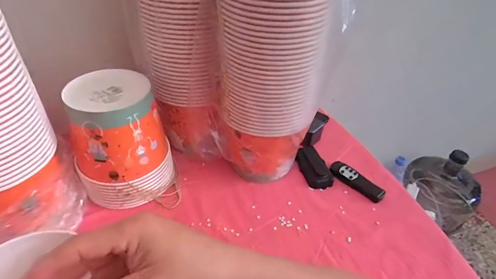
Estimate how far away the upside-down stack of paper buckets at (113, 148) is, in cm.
53.9
